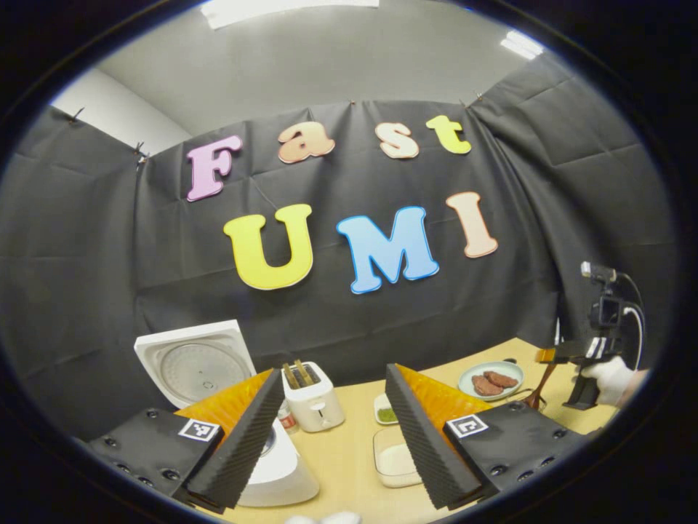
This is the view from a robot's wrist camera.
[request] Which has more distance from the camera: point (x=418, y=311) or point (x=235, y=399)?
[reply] point (x=418, y=311)
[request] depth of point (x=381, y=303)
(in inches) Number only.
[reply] 35.0
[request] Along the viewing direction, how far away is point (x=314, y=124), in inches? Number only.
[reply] 36.4
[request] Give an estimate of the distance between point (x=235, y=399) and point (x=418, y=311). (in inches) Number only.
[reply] 34.6
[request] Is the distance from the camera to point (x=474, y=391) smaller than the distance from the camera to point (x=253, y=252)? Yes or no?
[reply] yes
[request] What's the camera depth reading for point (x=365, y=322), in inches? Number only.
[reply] 34.7
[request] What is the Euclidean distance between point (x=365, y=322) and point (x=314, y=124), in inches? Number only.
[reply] 41.1
